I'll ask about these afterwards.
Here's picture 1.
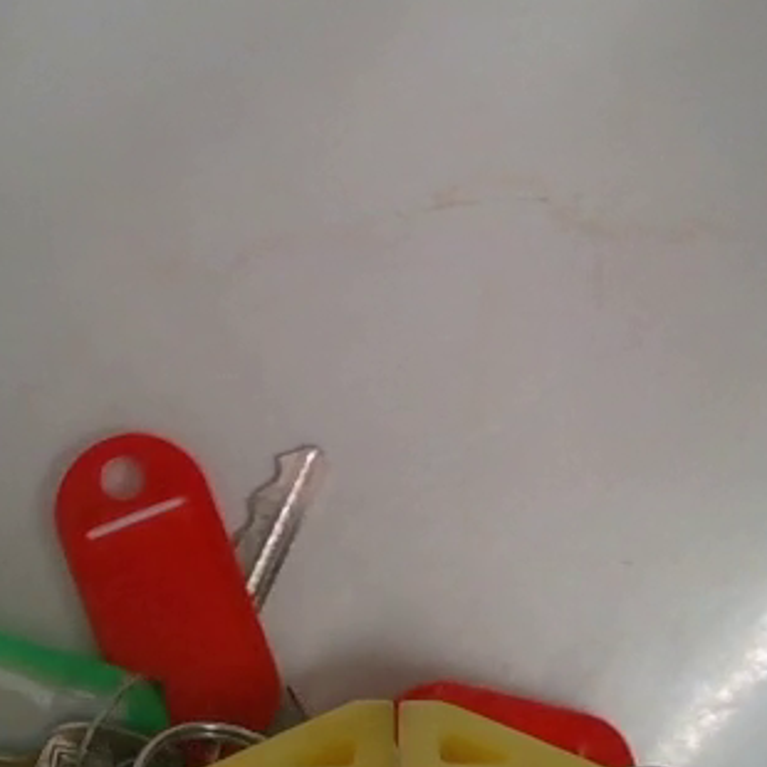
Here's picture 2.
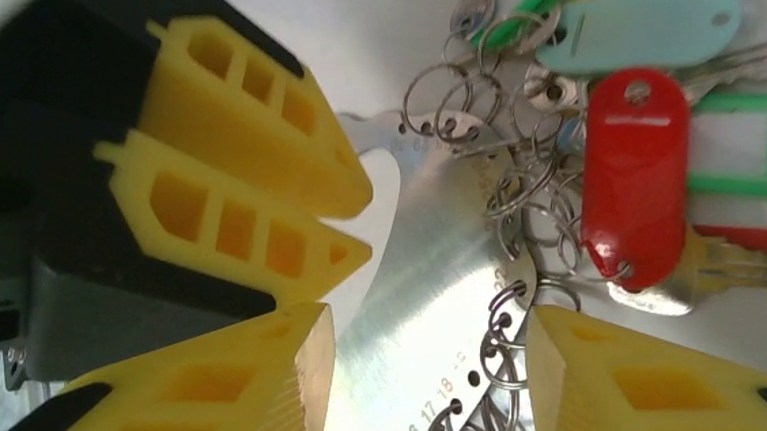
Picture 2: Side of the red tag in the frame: right.
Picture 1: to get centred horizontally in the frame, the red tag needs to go right.
